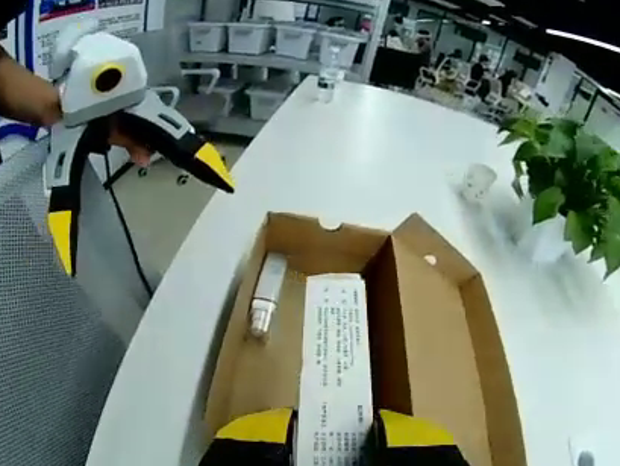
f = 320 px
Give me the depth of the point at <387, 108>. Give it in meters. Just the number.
1.186

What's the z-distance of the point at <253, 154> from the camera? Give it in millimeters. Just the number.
684

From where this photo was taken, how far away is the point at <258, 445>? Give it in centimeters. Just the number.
7.6

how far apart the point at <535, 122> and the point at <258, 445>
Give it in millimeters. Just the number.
685

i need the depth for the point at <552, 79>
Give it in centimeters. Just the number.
435.9

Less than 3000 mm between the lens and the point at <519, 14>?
no

